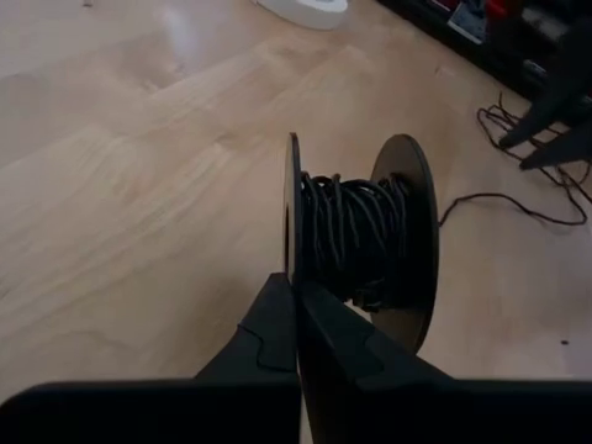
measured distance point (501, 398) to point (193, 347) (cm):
11
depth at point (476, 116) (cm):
41
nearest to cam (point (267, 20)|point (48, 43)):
point (48, 43)
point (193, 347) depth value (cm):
13
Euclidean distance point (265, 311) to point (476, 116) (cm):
40
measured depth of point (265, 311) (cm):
8
